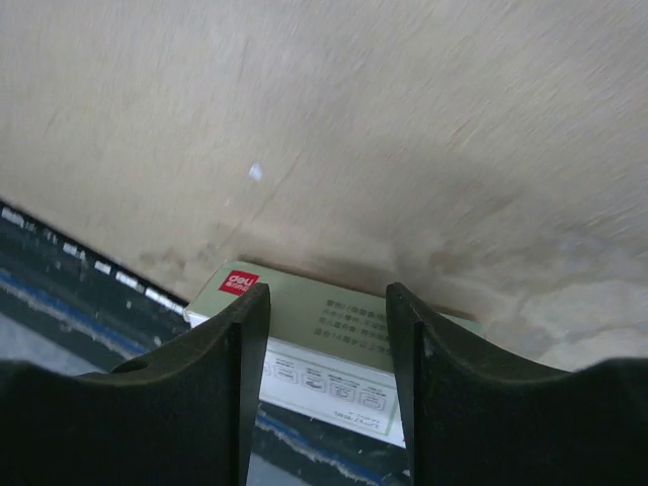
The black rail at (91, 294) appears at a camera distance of 9.2 inches.
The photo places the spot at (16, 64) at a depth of 6.1 inches.
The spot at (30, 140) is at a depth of 7.0 inches.
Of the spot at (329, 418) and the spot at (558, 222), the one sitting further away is the spot at (329, 418).
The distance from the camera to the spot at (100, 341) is 10.4 inches.
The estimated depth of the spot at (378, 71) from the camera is 4.5 inches.
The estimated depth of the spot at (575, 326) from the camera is 5.7 inches.
